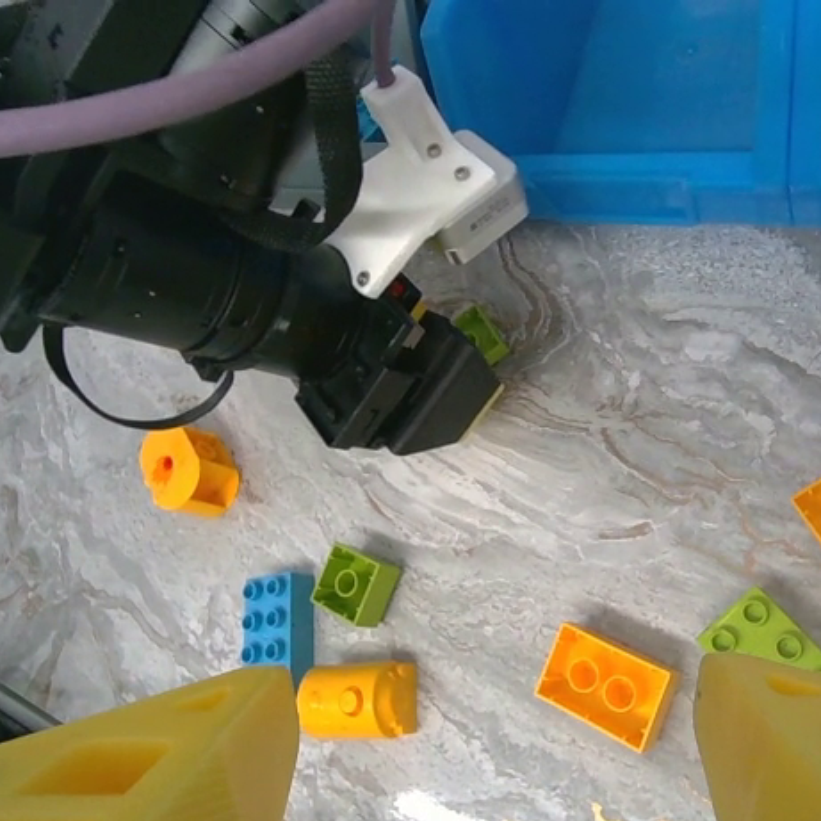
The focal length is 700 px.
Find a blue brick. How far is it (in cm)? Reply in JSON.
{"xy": [276, 620], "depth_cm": 35.2}
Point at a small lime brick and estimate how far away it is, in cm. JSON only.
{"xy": [357, 585], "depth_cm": 33.7}
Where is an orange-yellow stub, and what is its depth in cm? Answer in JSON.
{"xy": [357, 702], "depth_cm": 30.7}
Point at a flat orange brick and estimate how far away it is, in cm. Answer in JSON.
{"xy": [608, 682], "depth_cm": 27.0}
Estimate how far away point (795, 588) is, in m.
0.270
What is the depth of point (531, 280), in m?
0.369
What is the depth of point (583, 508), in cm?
32.0
